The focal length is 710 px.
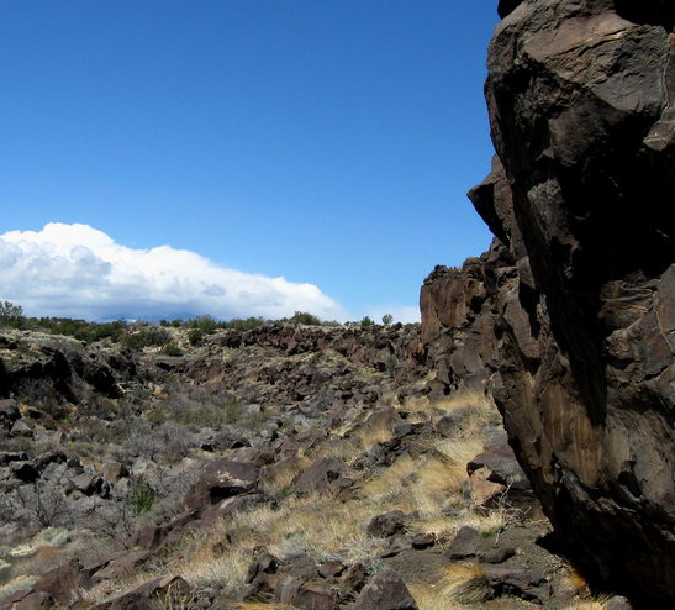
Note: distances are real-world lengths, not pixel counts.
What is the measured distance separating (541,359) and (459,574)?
223 centimetres

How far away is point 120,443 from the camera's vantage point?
22810 millimetres

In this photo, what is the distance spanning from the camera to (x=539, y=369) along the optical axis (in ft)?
18.3

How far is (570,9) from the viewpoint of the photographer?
14.0 feet

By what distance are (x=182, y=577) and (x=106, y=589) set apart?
126 centimetres

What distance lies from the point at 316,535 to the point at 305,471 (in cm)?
422

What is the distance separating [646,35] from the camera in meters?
3.84

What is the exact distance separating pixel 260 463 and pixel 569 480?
11477mm

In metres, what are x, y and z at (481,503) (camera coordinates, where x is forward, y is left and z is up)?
(8.27, -1.67, -2.30)

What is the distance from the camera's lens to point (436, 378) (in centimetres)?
2067

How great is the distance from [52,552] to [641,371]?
1085 centimetres

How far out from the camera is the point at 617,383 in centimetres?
419

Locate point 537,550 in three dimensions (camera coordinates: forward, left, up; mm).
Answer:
(6855, -1917, -2349)

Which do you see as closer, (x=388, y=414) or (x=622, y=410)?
(x=622, y=410)

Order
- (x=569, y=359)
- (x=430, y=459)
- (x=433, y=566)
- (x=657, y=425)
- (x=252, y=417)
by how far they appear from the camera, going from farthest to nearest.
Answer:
1. (x=252, y=417)
2. (x=430, y=459)
3. (x=433, y=566)
4. (x=569, y=359)
5. (x=657, y=425)

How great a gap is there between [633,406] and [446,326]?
18.5 m

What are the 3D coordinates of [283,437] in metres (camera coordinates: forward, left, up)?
(21.25, 1.63, -3.98)

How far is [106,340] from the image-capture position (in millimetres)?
53845

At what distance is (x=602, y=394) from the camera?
14.7ft

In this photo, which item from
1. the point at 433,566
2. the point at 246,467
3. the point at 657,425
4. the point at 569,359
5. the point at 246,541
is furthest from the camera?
the point at 246,467

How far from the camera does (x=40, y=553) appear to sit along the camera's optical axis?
11940mm

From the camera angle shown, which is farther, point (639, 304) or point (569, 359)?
point (569, 359)

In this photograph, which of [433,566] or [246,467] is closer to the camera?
[433,566]
